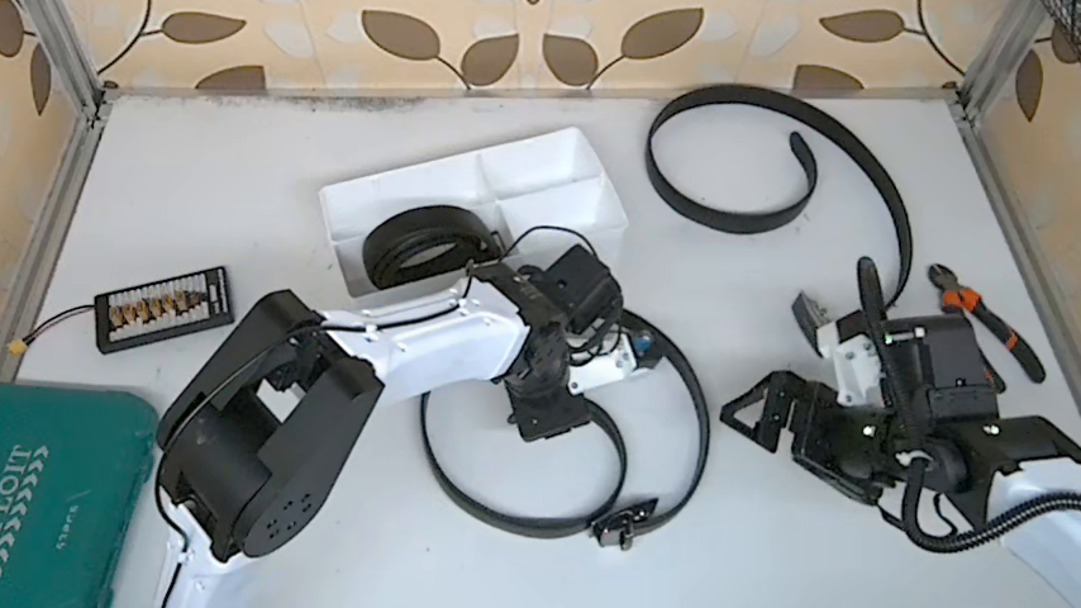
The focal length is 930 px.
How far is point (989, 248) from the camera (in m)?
1.078
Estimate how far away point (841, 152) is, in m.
1.163
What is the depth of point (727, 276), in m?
1.068
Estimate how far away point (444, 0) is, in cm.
114.8
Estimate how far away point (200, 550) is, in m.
0.553
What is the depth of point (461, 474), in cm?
90.1
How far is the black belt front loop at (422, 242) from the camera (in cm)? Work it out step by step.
Physical size ≈ 13.8 cm
Endpoints: (361, 263), (482, 220)
Apparent size = √((482 − 361)² + (263 − 220)²) = 128 px
Distance from the camera = focal length × physical size / apparent size = 930 × 13.8 / 128 = 100.3 cm
